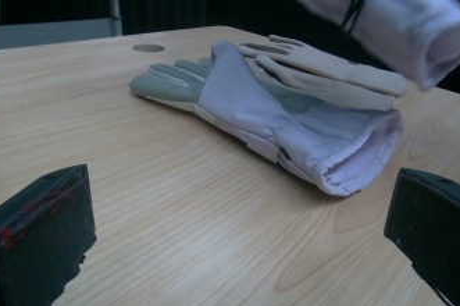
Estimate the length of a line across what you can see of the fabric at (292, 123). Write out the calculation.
True span ≈ 24.2 cm
Edge pixels: (152, 67), (387, 162)
Span in the image = sqrt((387 - 152)^2 + (162 - 67)^2) = 253 px
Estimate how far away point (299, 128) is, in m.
0.216
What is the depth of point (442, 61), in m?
0.211
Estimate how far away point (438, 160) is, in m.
0.253
